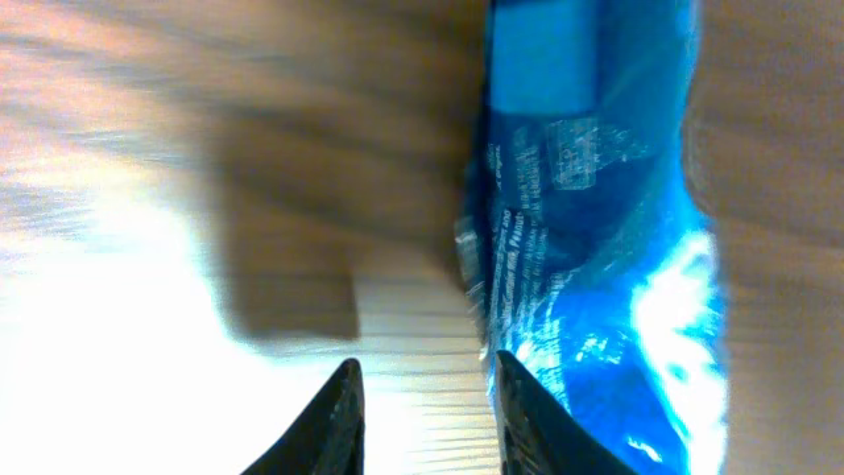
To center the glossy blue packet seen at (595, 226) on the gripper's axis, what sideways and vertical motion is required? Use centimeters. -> right: 4.4 cm; up: 2.9 cm
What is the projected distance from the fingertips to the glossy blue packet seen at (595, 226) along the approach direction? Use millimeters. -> roughly 26 mm
